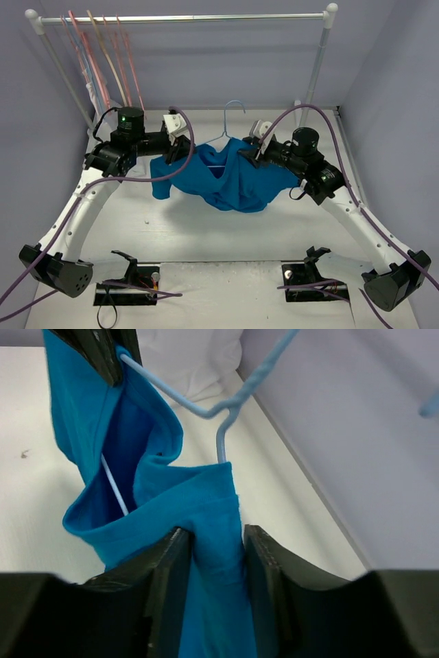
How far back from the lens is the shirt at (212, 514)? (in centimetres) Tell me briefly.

The camera is 12.9 centimetres from the shirt at (212, 514).

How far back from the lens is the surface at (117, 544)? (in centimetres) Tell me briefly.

The camera is 15.5 centimetres from the surface at (117, 544).

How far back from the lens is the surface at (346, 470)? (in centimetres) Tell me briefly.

The camera is 61.9 centimetres from the surface at (346, 470).

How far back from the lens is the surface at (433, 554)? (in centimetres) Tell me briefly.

The camera is 50.7 centimetres from the surface at (433, 554).

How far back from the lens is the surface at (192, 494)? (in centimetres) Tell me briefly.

The camera is 13.1 centimetres from the surface at (192, 494).

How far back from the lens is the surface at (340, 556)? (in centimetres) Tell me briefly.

The camera is 58.8 centimetres from the surface at (340, 556).

